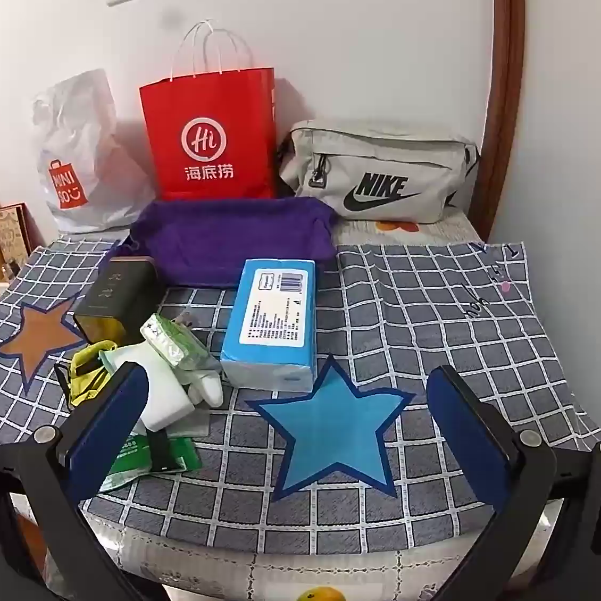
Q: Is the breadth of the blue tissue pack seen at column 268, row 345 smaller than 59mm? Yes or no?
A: No
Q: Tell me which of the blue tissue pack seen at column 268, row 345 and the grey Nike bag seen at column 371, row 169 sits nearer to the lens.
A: The blue tissue pack
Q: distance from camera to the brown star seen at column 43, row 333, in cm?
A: Approx. 38.8cm
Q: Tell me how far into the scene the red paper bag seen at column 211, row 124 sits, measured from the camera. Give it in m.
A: Approx. 0.524m
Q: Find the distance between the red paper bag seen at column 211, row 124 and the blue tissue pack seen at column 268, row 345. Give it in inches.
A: Approx. 16.1in
